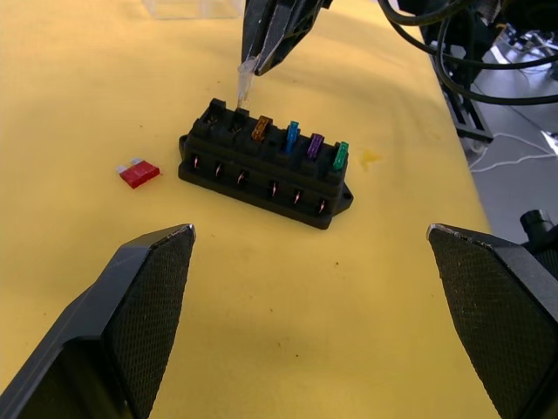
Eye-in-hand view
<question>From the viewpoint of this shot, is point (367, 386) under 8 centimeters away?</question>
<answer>no</answer>
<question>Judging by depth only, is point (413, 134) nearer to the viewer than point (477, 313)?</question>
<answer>no</answer>
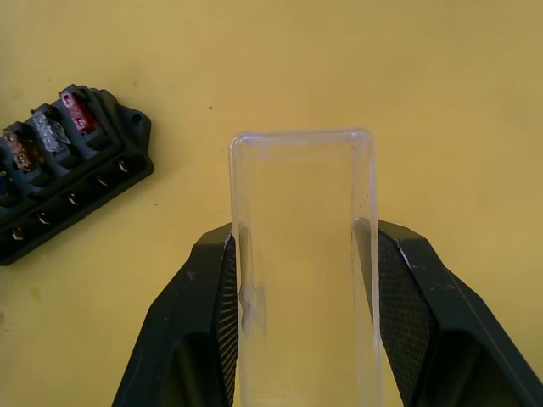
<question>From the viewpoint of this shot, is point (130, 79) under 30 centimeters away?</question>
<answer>yes</answer>
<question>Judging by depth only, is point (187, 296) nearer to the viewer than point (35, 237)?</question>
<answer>yes</answer>
